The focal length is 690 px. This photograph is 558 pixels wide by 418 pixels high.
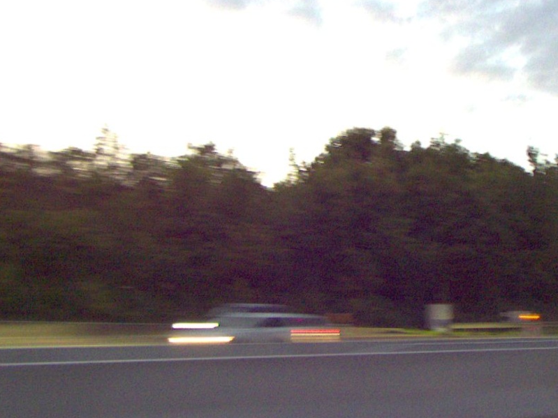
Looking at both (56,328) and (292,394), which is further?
(56,328)

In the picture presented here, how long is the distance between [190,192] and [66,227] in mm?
7254

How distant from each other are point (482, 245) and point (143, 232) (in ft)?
70.3

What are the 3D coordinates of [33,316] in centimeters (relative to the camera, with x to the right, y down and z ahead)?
(-1125, 478, 3202)

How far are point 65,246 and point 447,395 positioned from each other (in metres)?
29.4

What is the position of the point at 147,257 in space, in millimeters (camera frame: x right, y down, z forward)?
(-6866, 2511, 36534)

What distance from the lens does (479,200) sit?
45481 millimetres

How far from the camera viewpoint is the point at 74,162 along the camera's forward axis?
46.5 meters

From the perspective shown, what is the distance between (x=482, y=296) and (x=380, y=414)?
137ft

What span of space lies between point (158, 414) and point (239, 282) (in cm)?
3304

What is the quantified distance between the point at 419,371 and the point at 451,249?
38252mm

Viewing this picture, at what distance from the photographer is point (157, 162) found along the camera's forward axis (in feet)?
156

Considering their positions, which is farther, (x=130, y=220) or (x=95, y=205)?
(x=95, y=205)

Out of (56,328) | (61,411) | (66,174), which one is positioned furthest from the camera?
(66,174)

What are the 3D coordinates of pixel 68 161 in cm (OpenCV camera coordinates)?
(-1315, -276, 4487)

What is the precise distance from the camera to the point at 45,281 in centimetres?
3396

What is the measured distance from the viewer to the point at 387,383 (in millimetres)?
6805

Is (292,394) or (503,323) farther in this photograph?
(503,323)

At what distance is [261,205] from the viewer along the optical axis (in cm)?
4425

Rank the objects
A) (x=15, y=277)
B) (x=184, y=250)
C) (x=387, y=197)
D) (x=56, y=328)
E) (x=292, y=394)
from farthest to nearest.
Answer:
(x=387, y=197), (x=184, y=250), (x=15, y=277), (x=56, y=328), (x=292, y=394)

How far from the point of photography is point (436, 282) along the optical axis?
44.3 m

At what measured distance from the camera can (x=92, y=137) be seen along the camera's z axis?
4667 centimetres

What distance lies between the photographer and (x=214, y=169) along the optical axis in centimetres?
4209
